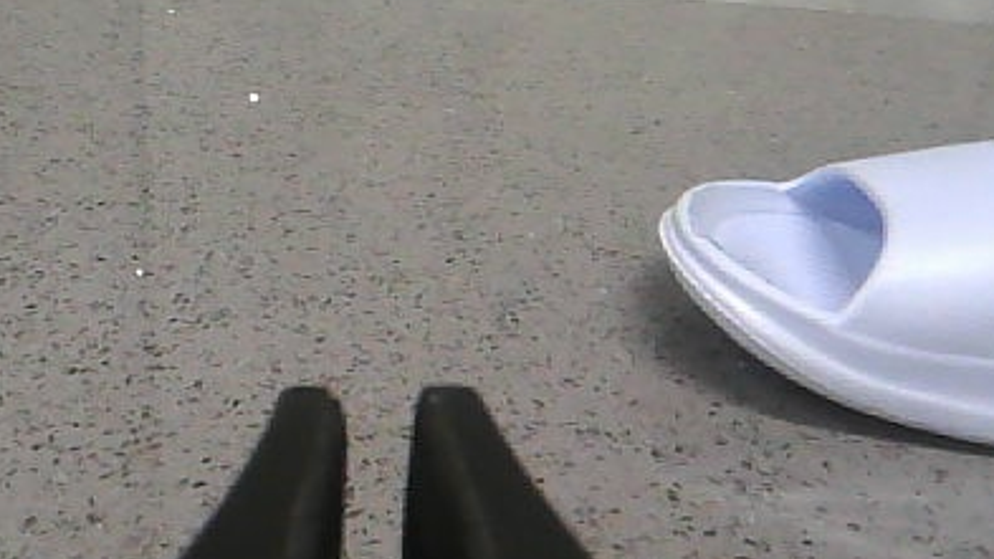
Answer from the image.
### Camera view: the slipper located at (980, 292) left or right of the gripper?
That's right.

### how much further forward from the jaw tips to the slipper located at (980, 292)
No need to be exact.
Around 0.15m forward.

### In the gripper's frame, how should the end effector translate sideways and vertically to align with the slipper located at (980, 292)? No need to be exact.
You'd move 0.13m right and 0.06m down.

